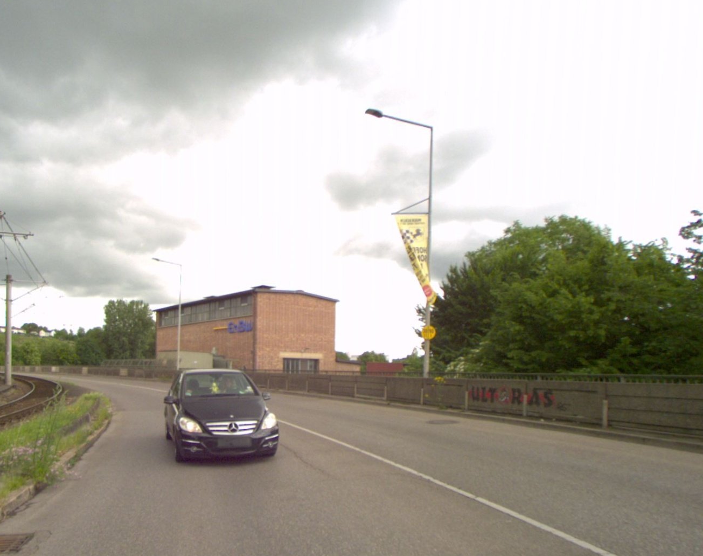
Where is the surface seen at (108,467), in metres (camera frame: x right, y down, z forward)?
(-4.25, 3.24, 7.52)

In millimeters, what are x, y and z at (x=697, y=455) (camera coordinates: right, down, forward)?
(5273, 2867, 8608)

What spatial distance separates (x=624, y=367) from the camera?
18.4m

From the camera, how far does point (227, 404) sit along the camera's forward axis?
26.9 ft

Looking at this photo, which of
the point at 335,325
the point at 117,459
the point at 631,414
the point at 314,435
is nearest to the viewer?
the point at 117,459

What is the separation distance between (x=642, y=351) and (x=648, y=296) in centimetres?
229

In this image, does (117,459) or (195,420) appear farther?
(117,459)

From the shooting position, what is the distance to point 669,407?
9.69m

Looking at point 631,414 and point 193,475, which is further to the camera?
point 631,414

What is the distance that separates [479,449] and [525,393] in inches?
141

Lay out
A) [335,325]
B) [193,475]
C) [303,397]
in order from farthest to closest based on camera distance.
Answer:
[335,325] > [303,397] > [193,475]

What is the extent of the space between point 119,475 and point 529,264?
26.7m

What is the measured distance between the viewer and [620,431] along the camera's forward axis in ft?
34.3

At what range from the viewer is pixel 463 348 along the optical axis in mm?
27981

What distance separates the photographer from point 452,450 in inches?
375

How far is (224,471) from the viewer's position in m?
7.48

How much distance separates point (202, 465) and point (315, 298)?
45.8 m

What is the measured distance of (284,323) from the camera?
161ft

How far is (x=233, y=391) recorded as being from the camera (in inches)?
369

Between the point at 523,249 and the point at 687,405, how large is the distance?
87.1 ft

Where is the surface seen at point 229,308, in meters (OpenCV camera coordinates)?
(-13.22, 3.12, 50.82)

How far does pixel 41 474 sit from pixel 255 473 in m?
3.19

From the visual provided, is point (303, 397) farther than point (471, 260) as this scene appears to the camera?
No
